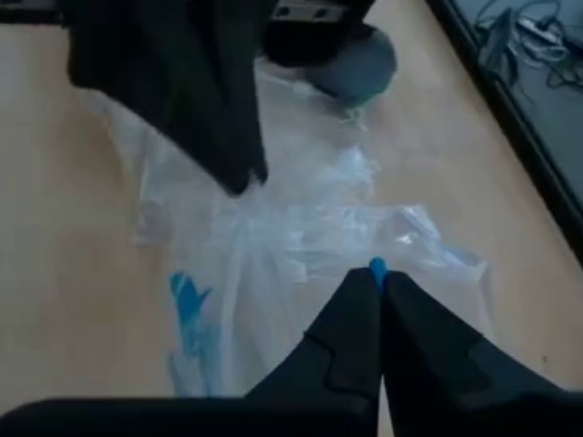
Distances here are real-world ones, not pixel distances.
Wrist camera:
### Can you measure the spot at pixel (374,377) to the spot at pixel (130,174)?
Around 285mm, point to point.

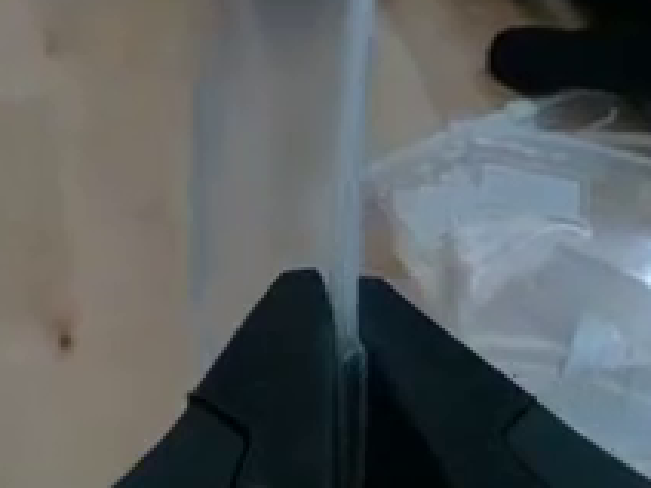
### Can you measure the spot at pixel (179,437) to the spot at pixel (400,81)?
Around 412mm, point to point.

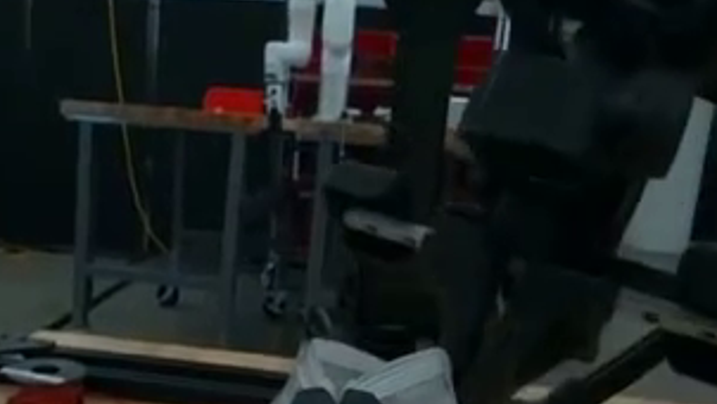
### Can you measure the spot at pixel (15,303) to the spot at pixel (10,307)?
Around 59mm, point to point.

